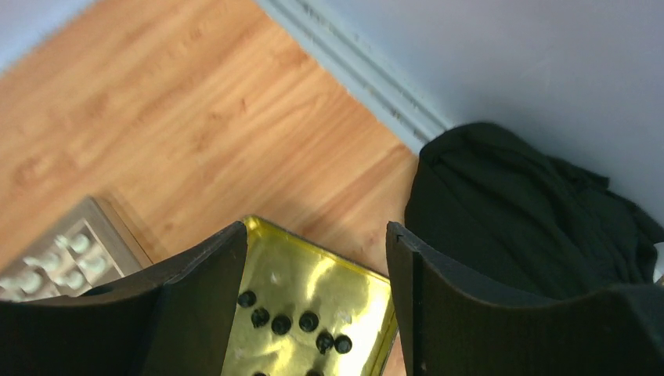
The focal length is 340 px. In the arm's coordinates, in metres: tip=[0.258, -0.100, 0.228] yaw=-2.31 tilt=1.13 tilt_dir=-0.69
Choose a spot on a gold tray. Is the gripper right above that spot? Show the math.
Gold tray: pixel (301, 280)
Going straight down, the gripper lands at: (344, 257)
Gap right in the image ~ -0.046 m
Gap up in the image ~ -0.023 m
Image right, in the arm's axes = (cos(yaw), sin(yaw)) = (cos(-2.31), sin(-2.31)) = (-0.674, -0.739)
Image up, in the arm's axes = (-sin(yaw), cos(yaw)) = (0.739, -0.674)
Move = gap right * image right + gap up * image up = -0.046 * (-0.674, -0.739) + (-0.023) * (0.739, -0.674) = (0.014, 0.049) m
New position = tip + move = (0.258, -0.100) + (0.014, 0.049) = (0.272, -0.051) m
Length of the move = sqrt(0.014**2 + 0.049**2) = 0.051 m
Lined up (within 0.02 m)? 0.051 >= 0.02, so no
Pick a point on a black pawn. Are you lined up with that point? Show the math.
Black pawn: pixel (326, 340)
Going straight down, the gripper lands at: (344, 257)
Gap right in the image ~ -0.019 m
Gap up in the image ~ -0.082 m
Image right, in the arm's axes = (cos(yaw), sin(yaw)) = (cos(-2.31), sin(-2.31)) = (-0.674, -0.739)
Image up, in the arm's axes = (-sin(yaw), cos(yaw)) = (0.739, -0.674)
Move = gap right * image right + gap up * image up = -0.019 * (-0.674, -0.739) + (-0.082) * (0.739, -0.674) = (-0.048, 0.069) m
New position = tip + move = (0.258, -0.100) + (-0.048, 0.069) = (0.210, -0.031) m
Length of the move = sqrt((-0.048)**2 + 0.069**2) = 0.084 m
Lined up (within 0.02 m)? 0.084 >= 0.02, so no
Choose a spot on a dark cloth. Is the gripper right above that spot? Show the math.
Dark cloth: pixel (524, 215)
Going straight down, the gripper lands at: (344, 257)
Gap right in the image ~ 0.147 m
Gap up in the image ~ 0.027 m
Image right, in the arm's axes = (cos(yaw), sin(yaw)) = (cos(-2.31), sin(-2.31)) = (-0.674, -0.739)
Image up, in the arm's axes = (-sin(yaw), cos(yaw)) = (0.739, -0.674)
Move = gap right * image right + gap up * image up = 0.147 * (-0.674, -0.739) + 0.027 * (0.739, -0.674) = (-0.079, -0.127) m
New position = tip + move = (0.258, -0.100) + (-0.079, -0.127) = (0.179, -0.227) m
Length of the move = sqrt((-0.079)**2 + (-0.127)**2) = 0.150 m
Lined up (within 0.02 m)? 0.150 >= 0.02, so no
